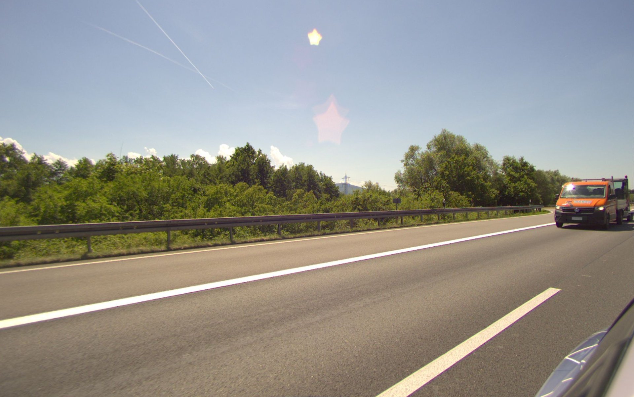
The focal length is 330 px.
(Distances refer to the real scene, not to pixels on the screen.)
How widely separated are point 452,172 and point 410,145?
28.0 ft

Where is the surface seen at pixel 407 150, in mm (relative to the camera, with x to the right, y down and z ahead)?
(14375, -7345, 52079)

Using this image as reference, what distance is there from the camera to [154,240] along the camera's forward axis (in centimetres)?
1081

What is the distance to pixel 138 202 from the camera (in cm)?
1552

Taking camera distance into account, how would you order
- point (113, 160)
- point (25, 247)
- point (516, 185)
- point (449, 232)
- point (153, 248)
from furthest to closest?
point (516, 185), point (113, 160), point (449, 232), point (25, 247), point (153, 248)

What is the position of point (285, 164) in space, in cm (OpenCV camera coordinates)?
(-677, -690, 6983)

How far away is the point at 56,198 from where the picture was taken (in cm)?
1255

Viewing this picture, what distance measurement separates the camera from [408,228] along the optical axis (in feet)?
49.9

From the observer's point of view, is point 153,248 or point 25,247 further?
point 25,247

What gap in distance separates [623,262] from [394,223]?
9.97m

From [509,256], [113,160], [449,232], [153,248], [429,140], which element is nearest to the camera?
[509,256]

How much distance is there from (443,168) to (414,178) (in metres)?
4.15

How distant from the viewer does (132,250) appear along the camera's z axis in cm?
865

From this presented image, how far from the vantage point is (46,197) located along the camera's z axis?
13856 mm

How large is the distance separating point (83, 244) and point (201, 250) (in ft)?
13.2

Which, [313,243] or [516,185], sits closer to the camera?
[313,243]

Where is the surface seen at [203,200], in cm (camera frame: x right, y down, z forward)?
(-569, 8, 1642)

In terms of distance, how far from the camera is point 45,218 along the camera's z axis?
12534 millimetres

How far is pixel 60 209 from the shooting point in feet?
42.8

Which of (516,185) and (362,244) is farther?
(516,185)

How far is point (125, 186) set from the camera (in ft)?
47.9

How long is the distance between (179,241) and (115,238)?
246 centimetres

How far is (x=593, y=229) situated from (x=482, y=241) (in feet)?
25.4
